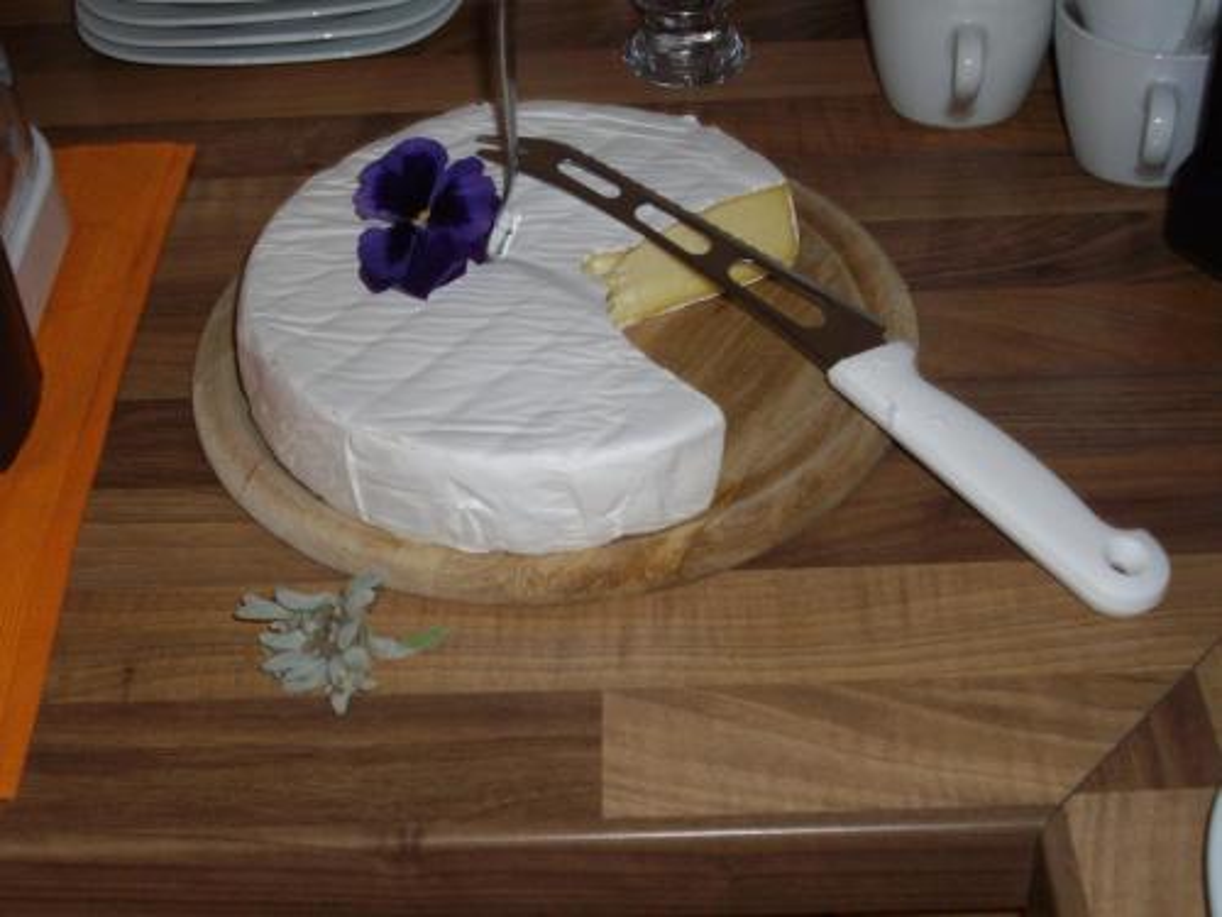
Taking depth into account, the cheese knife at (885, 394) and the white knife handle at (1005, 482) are 0.05 meters apart.
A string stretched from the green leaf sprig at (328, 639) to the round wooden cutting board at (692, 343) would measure 0.18 meters.
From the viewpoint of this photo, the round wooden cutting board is 0.90 meters away.
